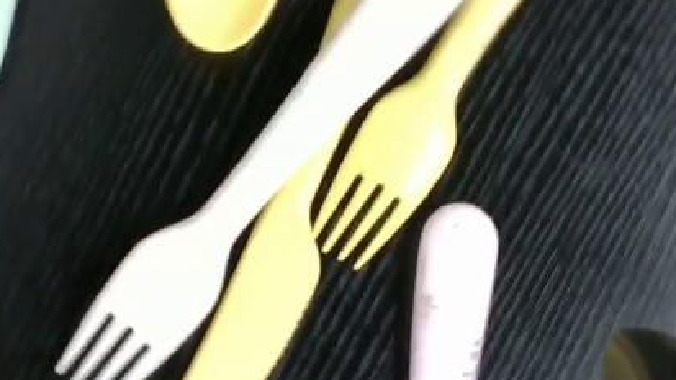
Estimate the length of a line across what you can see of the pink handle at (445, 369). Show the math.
Physical span ≈ 1.8 cm
Endpoints: (411, 365), (476, 373)
Apparent span = √((476 - 411)² + (373 - 365)²) = 65 px
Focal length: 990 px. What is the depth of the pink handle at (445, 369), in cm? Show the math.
Distance from the camera = focal length · physical span / apparent span = 990 · 1.8 / 65 = 27.4 cm
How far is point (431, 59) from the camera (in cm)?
27.7
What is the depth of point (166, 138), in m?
0.276
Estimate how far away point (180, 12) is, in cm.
26.0
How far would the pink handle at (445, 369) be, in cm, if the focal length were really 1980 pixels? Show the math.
Distance from the camera = focal length · physical span / apparent span = 1980 · 1.8 / 65 = 54.8 cm
